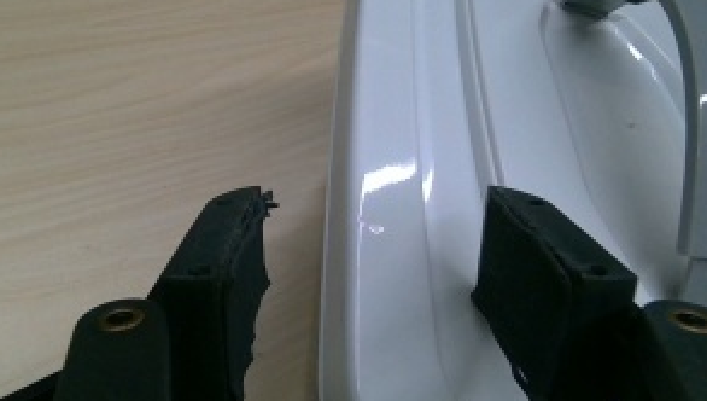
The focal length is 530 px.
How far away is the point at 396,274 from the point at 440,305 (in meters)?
0.014

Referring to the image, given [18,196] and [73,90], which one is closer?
[18,196]

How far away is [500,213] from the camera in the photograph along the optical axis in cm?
9.6

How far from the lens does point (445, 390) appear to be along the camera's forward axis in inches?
3.56

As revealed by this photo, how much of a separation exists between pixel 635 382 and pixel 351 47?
11.1 cm

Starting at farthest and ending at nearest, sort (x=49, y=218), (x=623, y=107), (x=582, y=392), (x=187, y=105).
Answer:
(x=187, y=105) > (x=49, y=218) > (x=623, y=107) > (x=582, y=392)

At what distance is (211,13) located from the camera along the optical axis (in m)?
0.349

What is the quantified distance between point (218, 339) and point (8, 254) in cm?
18.7

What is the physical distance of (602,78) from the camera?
0.670ft

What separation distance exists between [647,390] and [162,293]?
65 millimetres

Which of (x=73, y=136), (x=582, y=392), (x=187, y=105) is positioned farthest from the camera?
(x=187, y=105)

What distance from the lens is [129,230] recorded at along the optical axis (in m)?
0.235

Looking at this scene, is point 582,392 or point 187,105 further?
point 187,105

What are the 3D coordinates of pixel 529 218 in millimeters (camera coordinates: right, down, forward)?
(30, 3, 91)

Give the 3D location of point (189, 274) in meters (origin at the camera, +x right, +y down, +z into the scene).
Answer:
(-0.023, 0.011, 0.074)

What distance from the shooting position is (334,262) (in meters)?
0.104

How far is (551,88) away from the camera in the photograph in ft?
0.624

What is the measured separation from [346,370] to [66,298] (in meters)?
0.169

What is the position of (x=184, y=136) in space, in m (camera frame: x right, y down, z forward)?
(-0.091, -0.034, 0.278)

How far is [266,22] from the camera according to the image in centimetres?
35.8

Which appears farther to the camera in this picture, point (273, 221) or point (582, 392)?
point (273, 221)

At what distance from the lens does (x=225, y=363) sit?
0.076 m

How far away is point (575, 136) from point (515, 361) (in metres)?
0.114
